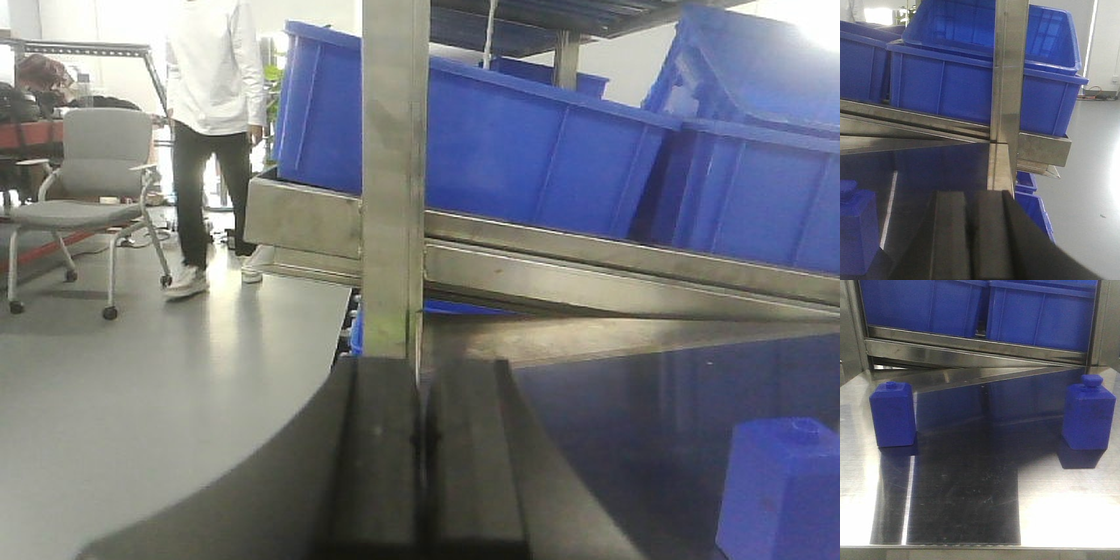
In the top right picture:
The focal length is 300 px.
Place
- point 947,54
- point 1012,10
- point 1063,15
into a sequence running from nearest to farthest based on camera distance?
1. point 1012,10
2. point 947,54
3. point 1063,15

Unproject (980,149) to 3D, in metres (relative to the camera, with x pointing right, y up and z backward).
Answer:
(0.002, -0.020, -0.651)

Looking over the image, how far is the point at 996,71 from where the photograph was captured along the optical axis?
2.131 feet

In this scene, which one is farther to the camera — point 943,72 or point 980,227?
point 943,72

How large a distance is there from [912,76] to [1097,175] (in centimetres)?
207.8

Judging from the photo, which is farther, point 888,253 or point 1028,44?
point 1028,44

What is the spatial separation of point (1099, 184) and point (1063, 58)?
166.6cm

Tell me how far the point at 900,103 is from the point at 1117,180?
6.857 ft

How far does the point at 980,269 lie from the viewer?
0.081 m

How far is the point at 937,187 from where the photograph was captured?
482 mm

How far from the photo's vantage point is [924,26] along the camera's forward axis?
83.9 centimetres

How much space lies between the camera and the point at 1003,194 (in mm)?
114

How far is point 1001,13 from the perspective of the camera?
0.596 meters

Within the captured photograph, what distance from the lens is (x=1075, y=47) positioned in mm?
785

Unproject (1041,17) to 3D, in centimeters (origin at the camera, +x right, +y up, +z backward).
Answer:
(19.4, 38.5, -94.3)

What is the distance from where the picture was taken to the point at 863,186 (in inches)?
18.60

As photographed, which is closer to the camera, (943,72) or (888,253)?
(888,253)

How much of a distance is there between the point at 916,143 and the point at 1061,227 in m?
1.384

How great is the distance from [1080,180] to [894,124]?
6.388 ft

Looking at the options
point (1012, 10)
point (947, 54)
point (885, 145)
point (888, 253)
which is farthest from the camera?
point (947, 54)

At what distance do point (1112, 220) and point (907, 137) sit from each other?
63.11 inches

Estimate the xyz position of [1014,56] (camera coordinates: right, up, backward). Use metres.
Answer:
(0.073, 0.177, -0.631)

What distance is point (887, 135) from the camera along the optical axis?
0.697 metres
